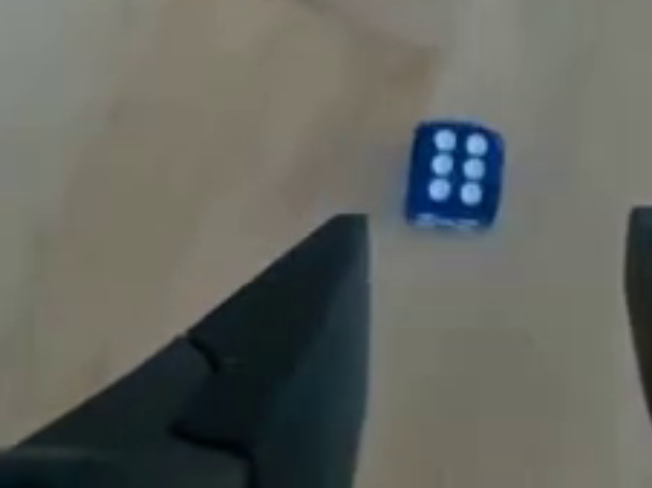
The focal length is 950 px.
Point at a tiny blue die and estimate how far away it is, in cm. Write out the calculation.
Position in the image: (454, 163)
Edges: (450, 230), (460, 121)
Size in the image = √((460 - 450)² + (230 - 121)²) = 109 px
True size ≈ 1.6 cm
Depth = focal length · true size / size in the image = 950 · 1.6 / 109 = 13.9 cm
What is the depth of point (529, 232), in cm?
14.6
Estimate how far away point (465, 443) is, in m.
0.137
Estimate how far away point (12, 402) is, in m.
0.134
